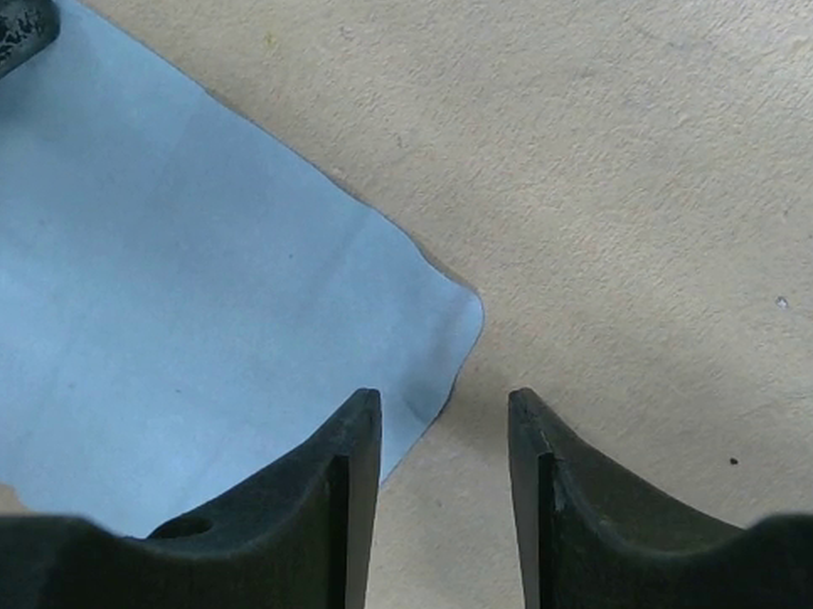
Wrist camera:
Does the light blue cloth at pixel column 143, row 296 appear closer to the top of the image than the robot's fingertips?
Yes.

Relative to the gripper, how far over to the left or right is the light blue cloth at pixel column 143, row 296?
77 mm to the left.

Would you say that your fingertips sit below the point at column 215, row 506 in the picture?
No.

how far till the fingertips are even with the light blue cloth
Approximately 31 mm.

